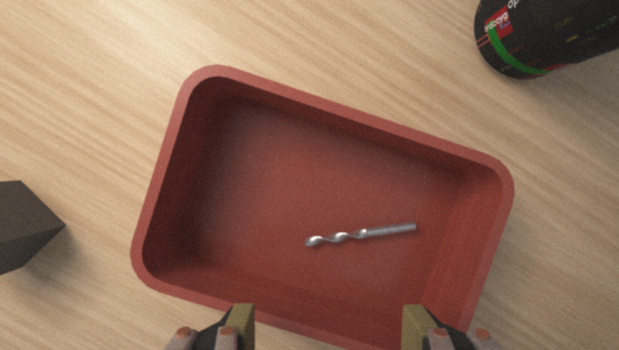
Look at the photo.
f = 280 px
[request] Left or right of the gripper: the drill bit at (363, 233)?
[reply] right
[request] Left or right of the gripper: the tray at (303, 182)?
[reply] left
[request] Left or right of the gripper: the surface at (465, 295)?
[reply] right
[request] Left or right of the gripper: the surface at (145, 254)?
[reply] left
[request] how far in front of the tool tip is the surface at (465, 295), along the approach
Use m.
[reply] 0.025 meters
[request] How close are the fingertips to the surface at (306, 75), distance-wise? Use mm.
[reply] 141 millimeters
